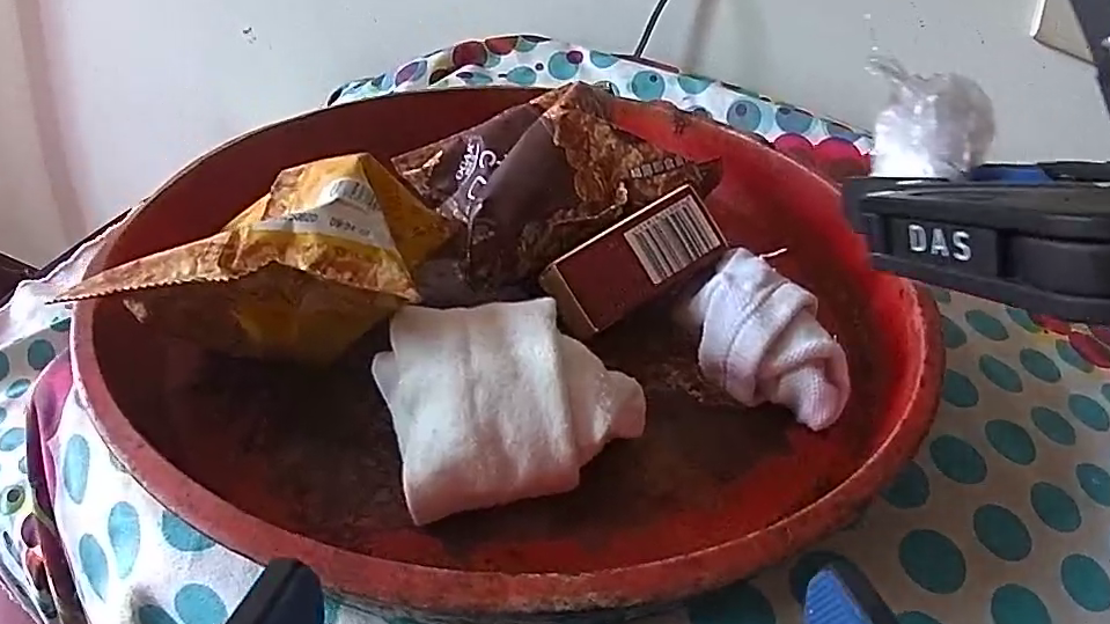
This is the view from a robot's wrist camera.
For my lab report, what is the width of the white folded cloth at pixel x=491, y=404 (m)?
0.061 m
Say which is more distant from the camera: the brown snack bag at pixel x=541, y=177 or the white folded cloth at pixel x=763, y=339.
the brown snack bag
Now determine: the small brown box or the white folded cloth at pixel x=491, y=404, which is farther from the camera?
the small brown box
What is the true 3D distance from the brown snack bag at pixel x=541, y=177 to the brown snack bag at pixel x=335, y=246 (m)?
0.102 m
